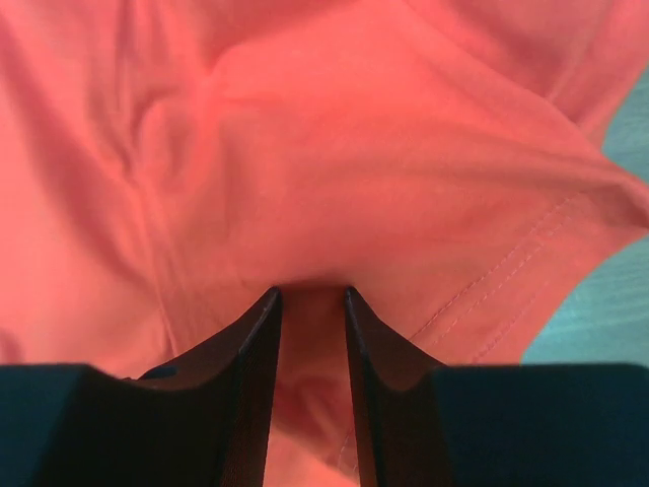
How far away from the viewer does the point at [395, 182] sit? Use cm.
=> about 14.0 centimetres
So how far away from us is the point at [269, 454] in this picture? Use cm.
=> about 16.4 centimetres
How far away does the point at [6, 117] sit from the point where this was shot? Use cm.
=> about 14.4 centimetres
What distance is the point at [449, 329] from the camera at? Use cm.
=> about 15.0 centimetres
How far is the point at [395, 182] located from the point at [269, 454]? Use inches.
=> about 4.8 inches
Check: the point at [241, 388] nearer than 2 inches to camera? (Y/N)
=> N
